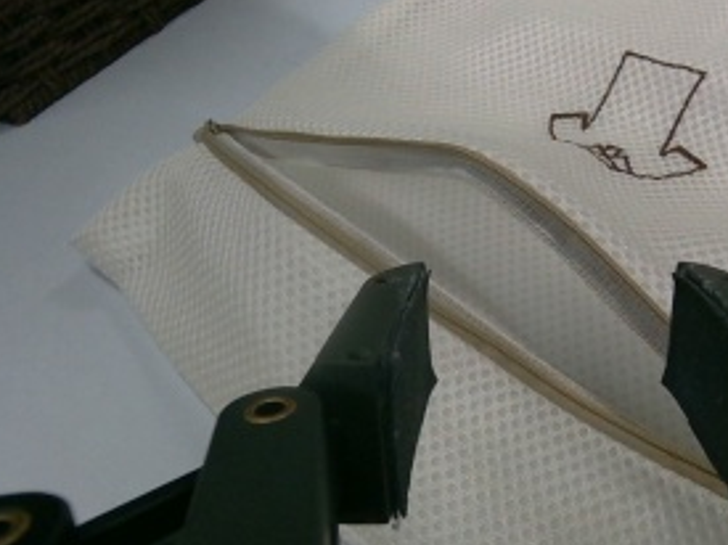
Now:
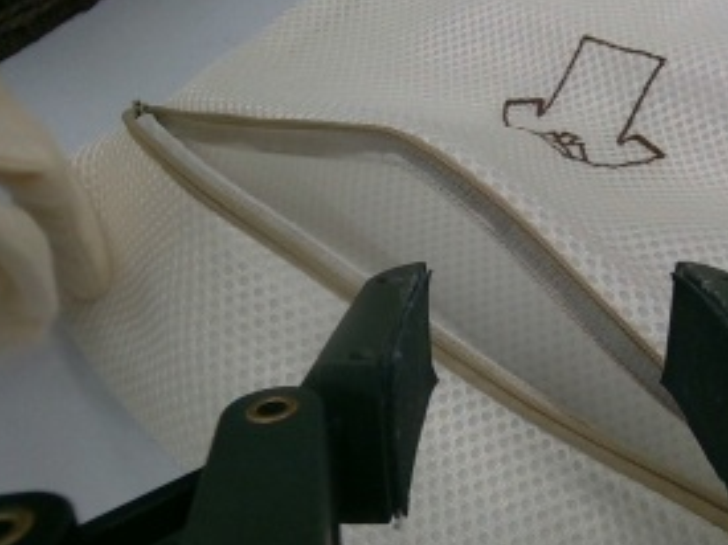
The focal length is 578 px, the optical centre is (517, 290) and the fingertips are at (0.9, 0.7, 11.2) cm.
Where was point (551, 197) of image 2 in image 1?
[603, 208]
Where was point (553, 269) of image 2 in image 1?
[610, 277]
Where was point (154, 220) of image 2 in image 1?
[229, 229]
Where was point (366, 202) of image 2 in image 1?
[433, 213]
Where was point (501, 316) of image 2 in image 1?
[553, 321]
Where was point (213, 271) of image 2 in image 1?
[288, 279]
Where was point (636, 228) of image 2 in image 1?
[683, 238]
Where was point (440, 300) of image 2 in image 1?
[495, 306]
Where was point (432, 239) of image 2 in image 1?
[493, 246]
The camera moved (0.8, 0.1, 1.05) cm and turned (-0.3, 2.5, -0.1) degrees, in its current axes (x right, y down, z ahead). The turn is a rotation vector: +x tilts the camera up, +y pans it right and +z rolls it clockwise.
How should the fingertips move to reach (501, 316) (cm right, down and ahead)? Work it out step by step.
Same point in image 1: (553, 321)
Lens distortion: small
Corrected for the turn = (553, 321) rotated by (0.3, -2.5, 0.1) degrees = (528, 318)
Disparity in x = 528 - 501 = 27 px
Pixels from centre = 528 - 517 = 11 px
Depth = (focal length * move right - pixels from centre * move ahead) / disparity = (578 * 0.8 - 11 * 1.05) / 27 = (462.4 - 11.55) / 27 = 450.85 / 27 = 16.7 cm
Right of the camera = (x - centre x) * depth / focal length = (501 - 517) * 16.7 / 578 = -0.5 cm
Down from the camera = (y - centre y) * depth / focal length = (316 - 290) * 16.7 / 578 = 0.8 cm
From the fingertips = (right, down, depth) - fingertips = (-0.5, 0.8, 16.7) - (0.9, 0.7, 11.2) = (-1.4, 0.1, 5.5) cm
If I closed now, would that point be between the fingertips? no
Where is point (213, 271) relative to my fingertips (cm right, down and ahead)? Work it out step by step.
Same point in image 1: (288, 279)
Lens distortion: small
Corrected for the turn = (288, 279) rotated by (0.3, -2.5, 0.1) degrees = (258, 275)
Disparity in x = 258 - 213 = 45 px
Pixels from centre = 258 - 517 = -259 px
Depth = (focal length * move right - pixels from centre * move ahead) / disparity = (578 * 0.8 - (-259) * 1.05) / 45 = (462.4 - (-271.95)) / 45 = 734.35 / 45 = 16.3 cm
Right of the camera = (x - centre x) * depth / focal length = (213 - 517) * 16.3 / 578 = -8.6 cm
Down from the camera = (y - centre y) * depth / focal length = (271 - 290) * 16.3 / 578 = -0.5 cm
From the fingertips = (right, down, depth) - fingertips = (-8.6, -0.5, 16.3) - (0.9, 0.7, 11.2) = (-9.5, -1.2, 5.1) cm
If I closed now, would that point be between the fingertips? no
